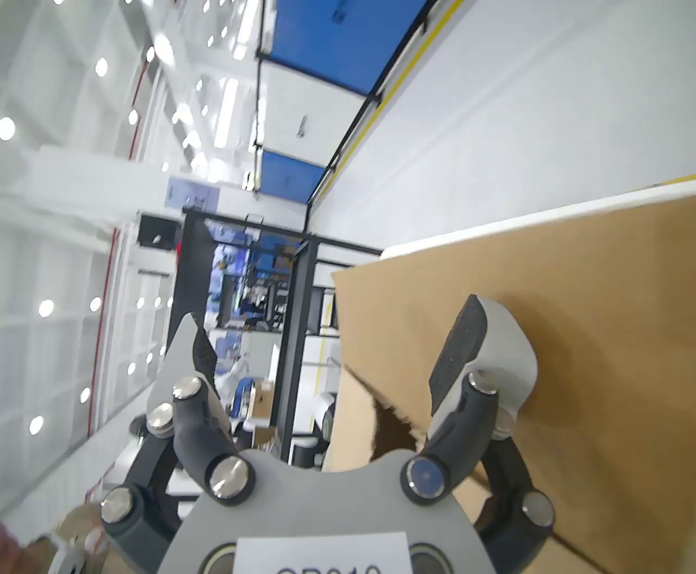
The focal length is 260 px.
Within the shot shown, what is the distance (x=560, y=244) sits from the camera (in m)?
0.085

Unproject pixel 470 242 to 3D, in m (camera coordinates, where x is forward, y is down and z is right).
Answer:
(0.120, -0.019, 0.059)

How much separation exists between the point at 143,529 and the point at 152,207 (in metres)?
3.790

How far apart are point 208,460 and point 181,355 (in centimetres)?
4.1

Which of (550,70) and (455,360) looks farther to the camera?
(550,70)

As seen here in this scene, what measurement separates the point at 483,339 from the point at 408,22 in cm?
261.9

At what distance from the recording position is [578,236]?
0.079 meters

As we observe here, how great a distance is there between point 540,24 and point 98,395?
6686 mm

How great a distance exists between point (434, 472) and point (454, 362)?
38 millimetres

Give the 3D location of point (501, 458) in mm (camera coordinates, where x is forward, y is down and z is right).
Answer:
(75, 51, 47)

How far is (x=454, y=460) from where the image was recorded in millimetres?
60

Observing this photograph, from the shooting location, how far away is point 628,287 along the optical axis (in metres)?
0.069

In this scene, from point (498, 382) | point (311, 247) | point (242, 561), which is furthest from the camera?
point (311, 247)

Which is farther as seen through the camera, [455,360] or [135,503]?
[455,360]

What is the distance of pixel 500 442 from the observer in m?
0.078

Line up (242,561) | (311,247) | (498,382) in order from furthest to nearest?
(311,247) → (498,382) → (242,561)

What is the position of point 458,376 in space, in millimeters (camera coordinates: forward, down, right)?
(79, 28, 36)

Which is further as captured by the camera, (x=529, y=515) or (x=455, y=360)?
(x=455, y=360)

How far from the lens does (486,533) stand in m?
0.062

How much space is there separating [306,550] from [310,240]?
2.429 ft

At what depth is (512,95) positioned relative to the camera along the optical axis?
1070 millimetres

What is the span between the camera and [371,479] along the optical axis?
0.058m

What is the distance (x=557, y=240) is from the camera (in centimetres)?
8.5
